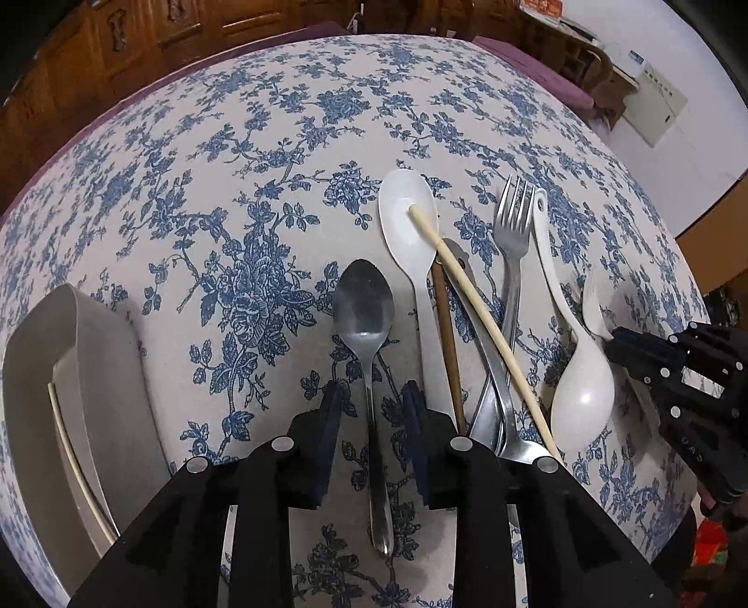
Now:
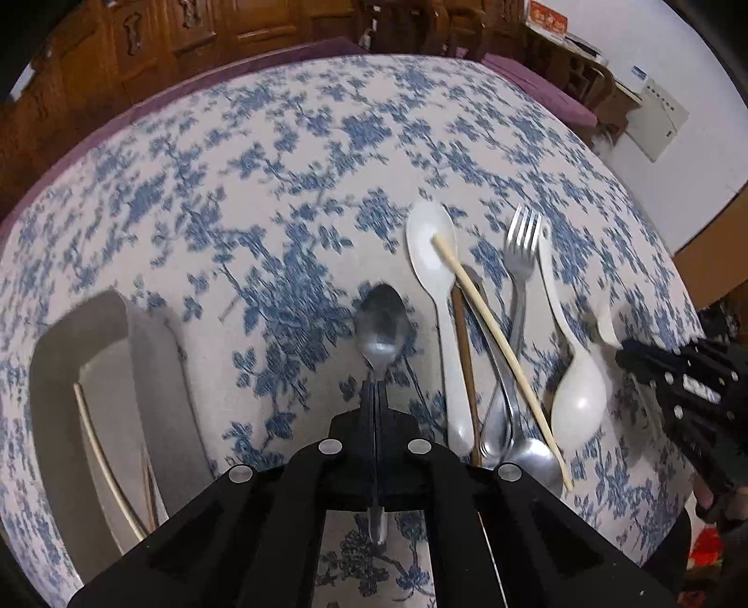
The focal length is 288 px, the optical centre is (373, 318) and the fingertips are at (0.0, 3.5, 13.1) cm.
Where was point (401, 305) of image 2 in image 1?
[385, 284]
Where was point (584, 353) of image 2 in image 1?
[588, 340]
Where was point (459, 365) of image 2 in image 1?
[441, 356]
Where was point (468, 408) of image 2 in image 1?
[451, 407]
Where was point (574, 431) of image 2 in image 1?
[577, 430]
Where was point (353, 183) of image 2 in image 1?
[324, 157]
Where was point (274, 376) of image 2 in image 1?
[230, 371]
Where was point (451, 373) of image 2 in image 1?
[431, 365]
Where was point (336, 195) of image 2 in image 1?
[304, 170]
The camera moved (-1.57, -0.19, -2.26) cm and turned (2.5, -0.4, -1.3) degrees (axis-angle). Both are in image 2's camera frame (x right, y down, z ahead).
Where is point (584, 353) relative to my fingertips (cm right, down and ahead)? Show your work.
Same point in image 1: (588, 340)
Lens distortion: too large to triangulate
Depth by eye: about 15.0 cm
Right of the camera: about 13.8 cm
Down from the camera: about 2.3 cm
From the fingertips = (right, down, depth) - fingertips = (13.8, 2.3, 15.0) - (0.0, 3.5, 13.1) = (13.8, -1.2, 1.9) cm
Between the fingers? no
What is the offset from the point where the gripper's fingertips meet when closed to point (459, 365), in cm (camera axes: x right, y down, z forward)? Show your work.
Same point in image 1: (441, 356)
Lens distortion: too large to triangulate
Depth by eye: about 15.4 cm
Right of the camera: about 4.8 cm
Down from the camera: about 2.7 cm
From the fingertips = (right, down, depth) - fingertips = (4.8, 2.7, 15.4) - (0.0, 3.5, 13.1) = (4.8, -0.8, 2.3) cm
Between the fingers? no
